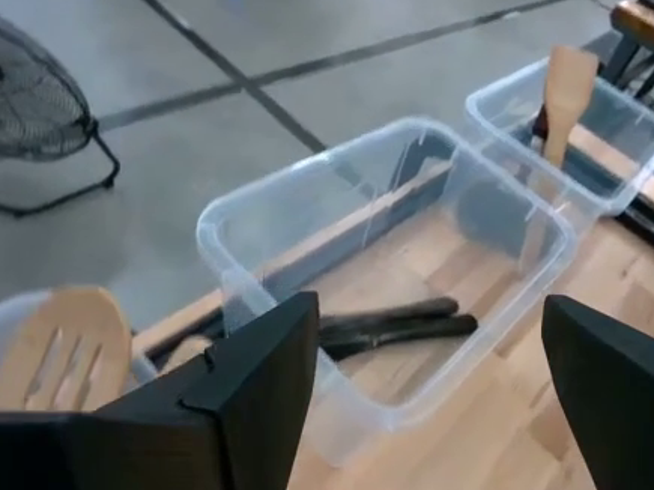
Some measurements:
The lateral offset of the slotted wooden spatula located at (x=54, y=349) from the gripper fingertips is 17.0 cm to the left.
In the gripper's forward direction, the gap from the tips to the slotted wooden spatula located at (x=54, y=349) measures 10.3 cm.
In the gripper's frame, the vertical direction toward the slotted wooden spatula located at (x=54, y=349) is down.
